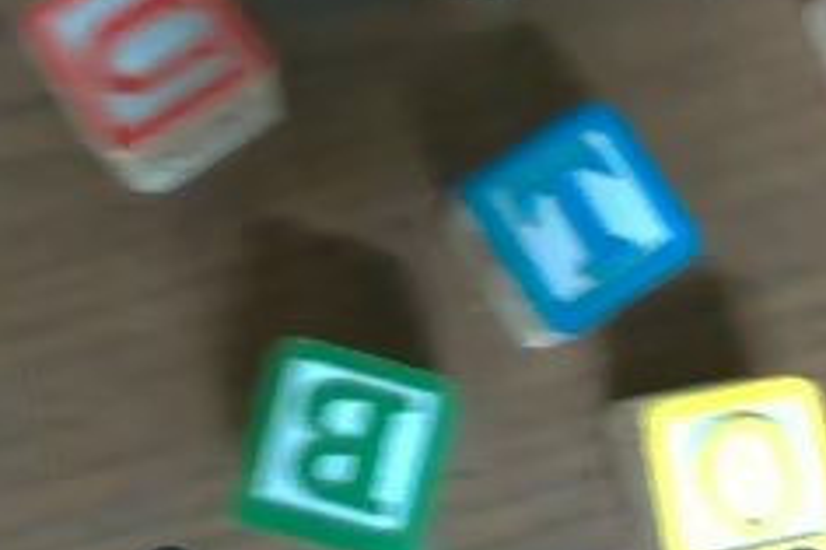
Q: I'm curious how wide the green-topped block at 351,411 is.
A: 30mm
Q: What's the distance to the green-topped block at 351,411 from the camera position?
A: 176mm
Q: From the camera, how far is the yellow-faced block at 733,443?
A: 180mm
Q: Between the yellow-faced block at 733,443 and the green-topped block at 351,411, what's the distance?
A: 60mm
